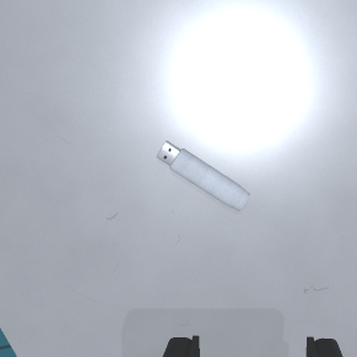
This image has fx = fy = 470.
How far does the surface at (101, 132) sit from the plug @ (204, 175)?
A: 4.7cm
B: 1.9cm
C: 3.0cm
A
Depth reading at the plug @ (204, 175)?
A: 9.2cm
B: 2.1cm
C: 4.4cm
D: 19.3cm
D
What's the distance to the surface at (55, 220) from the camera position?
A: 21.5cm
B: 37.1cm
A
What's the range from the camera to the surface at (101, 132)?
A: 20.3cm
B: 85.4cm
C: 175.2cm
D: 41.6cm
A
